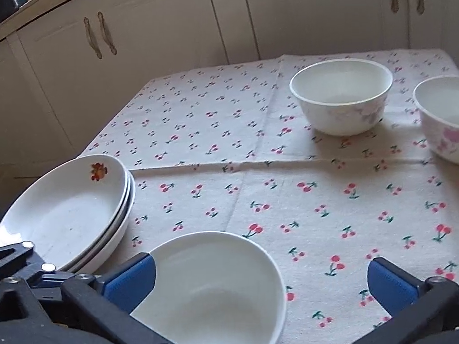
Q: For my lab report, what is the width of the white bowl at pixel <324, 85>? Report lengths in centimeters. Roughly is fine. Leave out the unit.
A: 9
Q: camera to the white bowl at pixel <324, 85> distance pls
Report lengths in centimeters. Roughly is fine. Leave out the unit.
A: 38
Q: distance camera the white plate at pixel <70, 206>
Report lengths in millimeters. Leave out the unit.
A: 350
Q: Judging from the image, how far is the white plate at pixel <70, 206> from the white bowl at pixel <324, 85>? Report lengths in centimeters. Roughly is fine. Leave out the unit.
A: 34
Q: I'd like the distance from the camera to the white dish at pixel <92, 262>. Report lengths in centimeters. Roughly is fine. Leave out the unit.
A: 24
